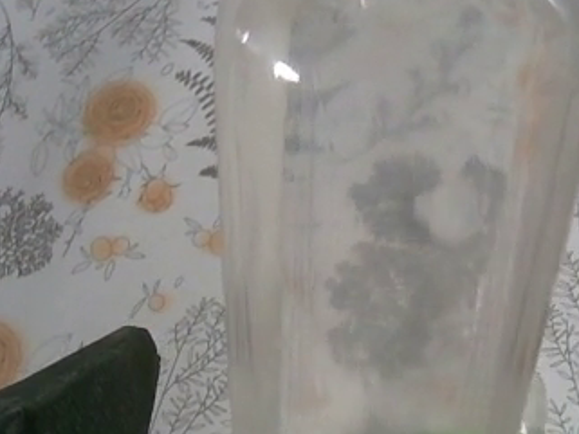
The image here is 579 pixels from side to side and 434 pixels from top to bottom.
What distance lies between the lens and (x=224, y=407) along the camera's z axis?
33.3 centimetres

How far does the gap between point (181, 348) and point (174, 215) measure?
7.1 cm

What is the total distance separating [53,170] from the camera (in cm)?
39.4

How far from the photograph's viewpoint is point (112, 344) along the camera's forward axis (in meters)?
0.140

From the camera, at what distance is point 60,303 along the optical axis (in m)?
0.364

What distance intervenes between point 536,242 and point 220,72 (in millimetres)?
192

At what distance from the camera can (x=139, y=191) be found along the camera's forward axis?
1.255 feet

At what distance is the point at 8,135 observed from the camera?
0.406 metres

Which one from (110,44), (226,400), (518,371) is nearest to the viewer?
(518,371)

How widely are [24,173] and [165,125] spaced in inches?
3.10

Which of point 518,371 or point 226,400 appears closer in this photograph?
point 518,371

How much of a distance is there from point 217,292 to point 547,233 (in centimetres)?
16.7

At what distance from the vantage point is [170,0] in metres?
0.428

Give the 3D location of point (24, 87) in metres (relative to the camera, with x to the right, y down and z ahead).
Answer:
(-0.147, -0.072, 0.417)

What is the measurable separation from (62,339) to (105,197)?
7.7cm

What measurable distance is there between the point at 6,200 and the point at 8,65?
8.5cm

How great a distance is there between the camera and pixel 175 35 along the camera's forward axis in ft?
1.374

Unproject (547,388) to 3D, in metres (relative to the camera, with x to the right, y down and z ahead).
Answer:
(0.121, 0.080, 0.316)

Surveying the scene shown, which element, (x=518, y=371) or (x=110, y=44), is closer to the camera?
(x=518, y=371)

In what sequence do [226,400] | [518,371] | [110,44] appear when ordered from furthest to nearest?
[110,44] > [226,400] > [518,371]

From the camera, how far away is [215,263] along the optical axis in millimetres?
362

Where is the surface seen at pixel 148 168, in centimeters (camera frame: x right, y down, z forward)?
(-7.4, -2.5, 38.7)
